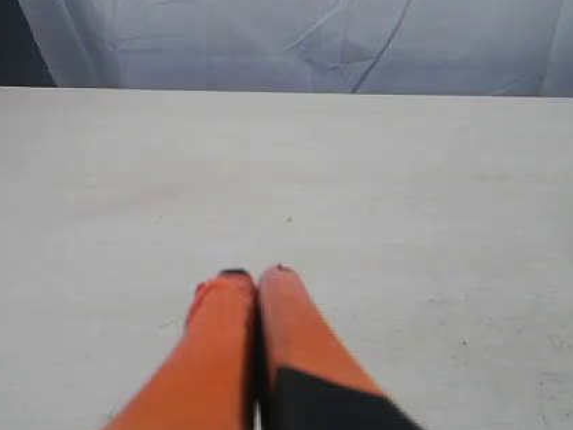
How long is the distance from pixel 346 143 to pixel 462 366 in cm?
26.3

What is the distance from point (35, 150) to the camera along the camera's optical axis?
22.26 inches

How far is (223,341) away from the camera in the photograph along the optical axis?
9.2cm

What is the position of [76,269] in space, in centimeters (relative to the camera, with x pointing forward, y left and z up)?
(44.0, 13.6, -3.6)

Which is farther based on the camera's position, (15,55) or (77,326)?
(15,55)

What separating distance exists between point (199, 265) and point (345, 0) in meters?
0.406

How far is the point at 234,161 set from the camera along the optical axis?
57.1 cm

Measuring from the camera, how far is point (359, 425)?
7.5 centimetres

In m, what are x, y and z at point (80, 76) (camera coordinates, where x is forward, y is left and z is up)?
(0.792, 0.248, 0.166)

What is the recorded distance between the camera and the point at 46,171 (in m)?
0.539

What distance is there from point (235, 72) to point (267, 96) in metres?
0.100

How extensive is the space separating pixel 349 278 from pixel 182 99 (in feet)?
1.008

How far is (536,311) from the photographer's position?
439 millimetres

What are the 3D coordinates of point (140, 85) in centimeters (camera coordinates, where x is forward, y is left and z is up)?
(77.5, 17.1, 15.1)

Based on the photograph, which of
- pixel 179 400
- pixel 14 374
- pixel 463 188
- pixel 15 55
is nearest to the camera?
pixel 179 400

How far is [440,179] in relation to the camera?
22.38 inches

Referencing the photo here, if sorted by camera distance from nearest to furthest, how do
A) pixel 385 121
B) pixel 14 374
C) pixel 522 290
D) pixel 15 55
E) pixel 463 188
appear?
pixel 14 374, pixel 522 290, pixel 463 188, pixel 385 121, pixel 15 55

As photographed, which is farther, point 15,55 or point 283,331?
point 15,55

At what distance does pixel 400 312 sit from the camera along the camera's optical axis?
0.428 meters

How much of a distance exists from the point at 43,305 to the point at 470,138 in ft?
1.340

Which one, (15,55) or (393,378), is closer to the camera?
(393,378)

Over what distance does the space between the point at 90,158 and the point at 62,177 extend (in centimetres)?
3.7

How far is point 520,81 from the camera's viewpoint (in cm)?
79.5
